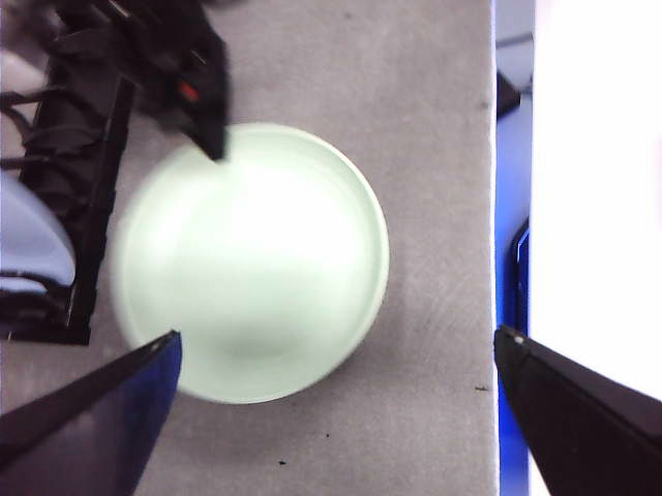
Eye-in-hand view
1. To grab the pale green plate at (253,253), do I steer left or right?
Left
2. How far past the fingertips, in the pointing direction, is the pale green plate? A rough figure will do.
About 233 millimetres
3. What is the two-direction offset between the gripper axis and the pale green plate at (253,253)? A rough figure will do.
68 millimetres to the left, then 63 millimetres down
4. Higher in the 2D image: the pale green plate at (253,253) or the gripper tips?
The pale green plate at (253,253)
